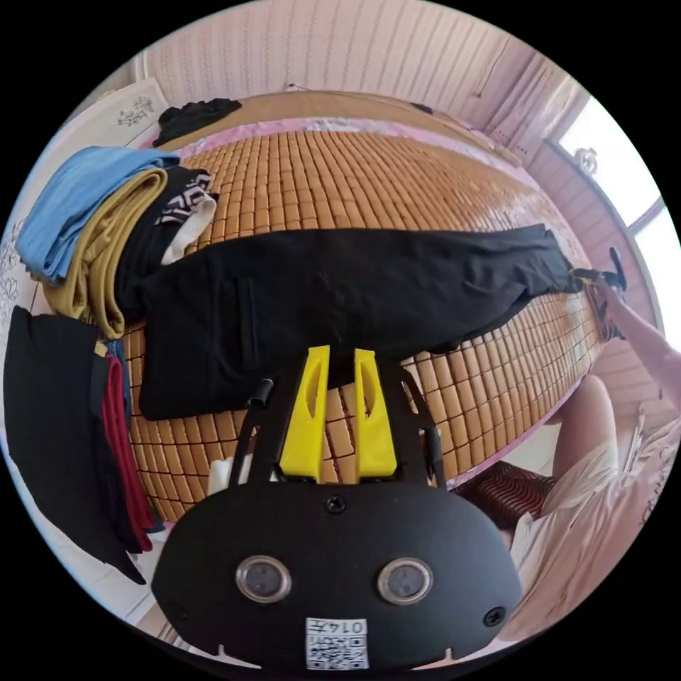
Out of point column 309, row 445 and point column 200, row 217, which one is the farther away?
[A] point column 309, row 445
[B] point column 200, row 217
[B] point column 200, row 217
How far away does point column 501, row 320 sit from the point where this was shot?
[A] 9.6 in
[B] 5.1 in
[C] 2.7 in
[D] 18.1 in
[A] 9.6 in
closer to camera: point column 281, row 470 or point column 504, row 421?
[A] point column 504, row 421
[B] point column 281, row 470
[B] point column 281, row 470
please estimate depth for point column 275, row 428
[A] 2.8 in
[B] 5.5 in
[A] 2.8 in
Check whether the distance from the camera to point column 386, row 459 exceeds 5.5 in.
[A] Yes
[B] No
[B] No
